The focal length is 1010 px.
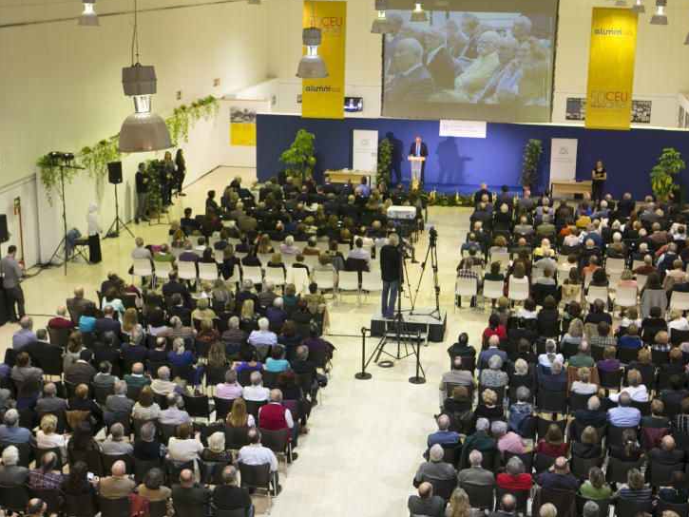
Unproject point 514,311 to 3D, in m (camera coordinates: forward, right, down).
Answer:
(16.05, 2.71, 0.84)

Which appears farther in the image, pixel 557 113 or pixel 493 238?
pixel 557 113

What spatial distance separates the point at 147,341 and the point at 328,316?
136 inches

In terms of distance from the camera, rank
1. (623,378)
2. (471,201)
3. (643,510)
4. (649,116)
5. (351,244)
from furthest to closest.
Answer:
(649,116) → (471,201) → (351,244) → (623,378) → (643,510)

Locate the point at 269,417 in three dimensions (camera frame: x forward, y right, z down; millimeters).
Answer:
(11379, -842, 1787)

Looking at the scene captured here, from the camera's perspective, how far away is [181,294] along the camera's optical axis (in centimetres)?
1565

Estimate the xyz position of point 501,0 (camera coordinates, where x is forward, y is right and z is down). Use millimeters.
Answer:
(27166, 4252, -6997)

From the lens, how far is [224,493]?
32.1 ft

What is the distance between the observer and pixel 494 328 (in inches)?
553

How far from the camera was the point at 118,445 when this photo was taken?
10728mm

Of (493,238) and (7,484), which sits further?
(493,238)

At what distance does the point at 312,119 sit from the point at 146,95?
2016cm

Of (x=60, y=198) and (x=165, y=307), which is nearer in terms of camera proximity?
(x=165, y=307)

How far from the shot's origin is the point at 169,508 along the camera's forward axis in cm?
973

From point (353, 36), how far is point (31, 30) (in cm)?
1562

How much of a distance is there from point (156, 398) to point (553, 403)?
15.9 feet

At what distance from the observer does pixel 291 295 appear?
15.4m

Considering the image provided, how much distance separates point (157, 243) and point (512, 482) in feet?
45.5

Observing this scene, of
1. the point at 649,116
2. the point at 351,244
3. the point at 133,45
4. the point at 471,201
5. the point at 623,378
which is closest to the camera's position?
the point at 623,378

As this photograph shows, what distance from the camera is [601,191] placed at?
87.0 ft

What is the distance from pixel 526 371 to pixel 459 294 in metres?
4.80

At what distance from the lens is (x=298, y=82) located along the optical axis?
34173 millimetres

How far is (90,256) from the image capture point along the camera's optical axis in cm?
2029
